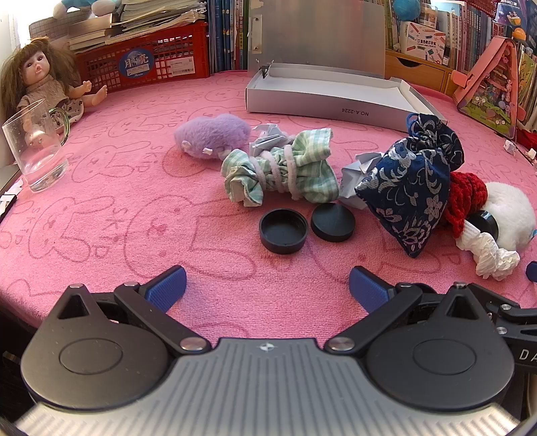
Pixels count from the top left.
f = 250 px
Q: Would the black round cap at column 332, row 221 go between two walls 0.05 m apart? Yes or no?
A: Yes.
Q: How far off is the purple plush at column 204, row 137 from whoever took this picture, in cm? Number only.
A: 21.6
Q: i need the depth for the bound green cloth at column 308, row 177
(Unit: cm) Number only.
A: 18.2
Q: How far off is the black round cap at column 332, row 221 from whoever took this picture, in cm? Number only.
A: 17.4
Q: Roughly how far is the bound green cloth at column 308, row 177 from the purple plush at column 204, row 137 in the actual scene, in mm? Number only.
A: 103
